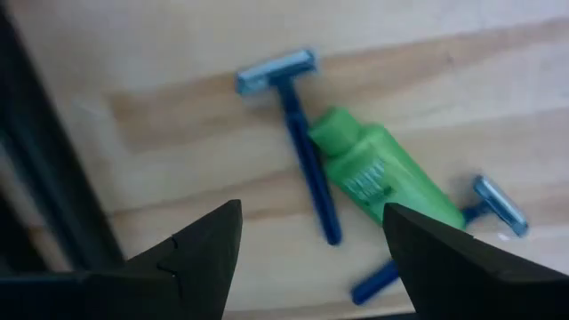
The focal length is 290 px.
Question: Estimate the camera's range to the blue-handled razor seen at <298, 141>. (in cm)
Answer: 16.2 cm.

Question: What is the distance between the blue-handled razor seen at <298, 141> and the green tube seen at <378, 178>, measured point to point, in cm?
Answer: 4.8 cm.

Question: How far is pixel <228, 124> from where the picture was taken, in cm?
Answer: 16.3 cm.

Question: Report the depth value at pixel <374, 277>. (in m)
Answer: 0.207 m.

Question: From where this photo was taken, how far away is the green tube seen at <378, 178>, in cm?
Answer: 15.4 cm.

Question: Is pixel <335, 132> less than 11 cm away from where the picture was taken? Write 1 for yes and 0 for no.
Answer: 0

